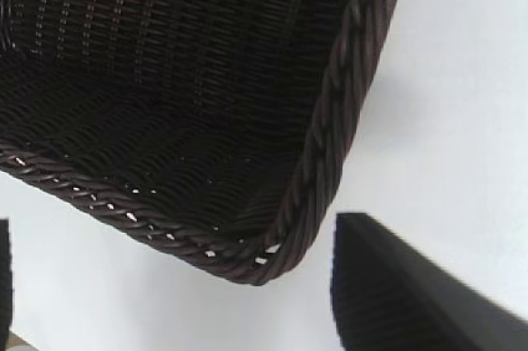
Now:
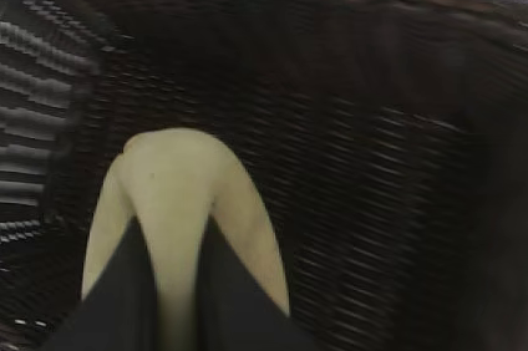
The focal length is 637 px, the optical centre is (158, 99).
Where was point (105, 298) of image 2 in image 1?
on the gripper
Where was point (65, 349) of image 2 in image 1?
on the gripper
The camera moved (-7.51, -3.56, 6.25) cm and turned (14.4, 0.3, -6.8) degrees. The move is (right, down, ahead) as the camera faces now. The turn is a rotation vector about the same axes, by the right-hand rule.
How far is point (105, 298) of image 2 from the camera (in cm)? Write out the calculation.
Match in image 1: it moves with the camera, so can't triangulate
Estimated depth ≈ 8.8 cm
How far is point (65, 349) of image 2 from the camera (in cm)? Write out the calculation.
Match in image 1: it moves with the camera, so can't triangulate
Estimated depth ≈ 7.6 cm
